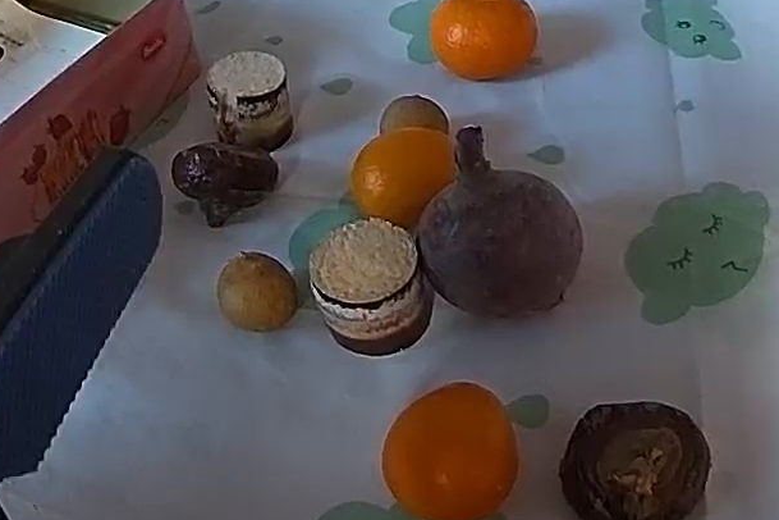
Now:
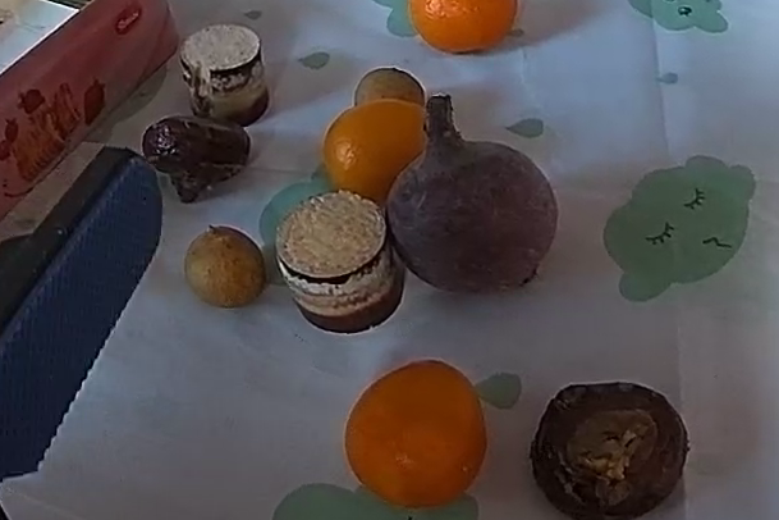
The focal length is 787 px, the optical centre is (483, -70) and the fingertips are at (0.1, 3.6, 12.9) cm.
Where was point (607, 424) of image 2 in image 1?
[634, 443]
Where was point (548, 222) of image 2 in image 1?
[574, 249]
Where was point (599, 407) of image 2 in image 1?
[626, 427]
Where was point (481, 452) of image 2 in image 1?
[513, 471]
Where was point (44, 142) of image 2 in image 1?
[70, 167]
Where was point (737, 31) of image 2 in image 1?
[750, 58]
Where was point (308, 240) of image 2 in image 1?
[342, 267]
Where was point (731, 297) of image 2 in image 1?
[746, 320]
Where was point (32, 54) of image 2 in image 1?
[59, 80]
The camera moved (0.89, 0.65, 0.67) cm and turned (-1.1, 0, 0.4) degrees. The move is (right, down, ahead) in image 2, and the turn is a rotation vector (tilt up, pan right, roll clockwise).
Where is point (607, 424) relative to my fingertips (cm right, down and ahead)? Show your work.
In image 1: (634, 443)
Lens distortion: too large to triangulate
Depth by eye ≈ 15.9 cm
Right of the camera ≈ 2.9 cm
Down from the camera ≈ 11.8 cm
From the fingertips = (right, down, depth) - fingertips = (2.9, 11.8, 15.9) - (0.1, 3.6, 12.9) = (2.8, 8.2, 3.0) cm
Between the fingers? no
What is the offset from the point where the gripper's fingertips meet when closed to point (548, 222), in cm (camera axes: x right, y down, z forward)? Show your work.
In image 1: (574, 249)
Lens distortion: too large to triangulate
Depth by eye ≈ 21.2 cm
Right of the camera ≈ 1.8 cm
Down from the camera ≈ 8.3 cm
From the fingertips = (right, down, depth) - fingertips = (1.8, 8.3, 21.2) - (0.1, 3.6, 12.9) = (1.7, 4.7, 8.3) cm
Between the fingers? no
